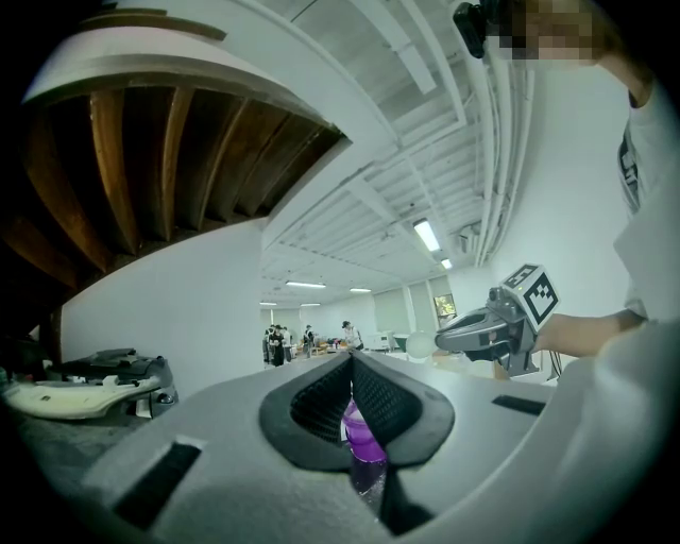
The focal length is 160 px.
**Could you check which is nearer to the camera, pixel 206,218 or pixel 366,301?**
pixel 206,218

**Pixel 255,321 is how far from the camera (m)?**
1.43

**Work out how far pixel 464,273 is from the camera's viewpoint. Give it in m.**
4.08

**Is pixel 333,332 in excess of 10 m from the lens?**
nope

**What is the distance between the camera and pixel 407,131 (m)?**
1.00

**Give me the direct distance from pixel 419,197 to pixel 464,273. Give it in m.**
3.54

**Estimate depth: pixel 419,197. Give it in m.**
1.84

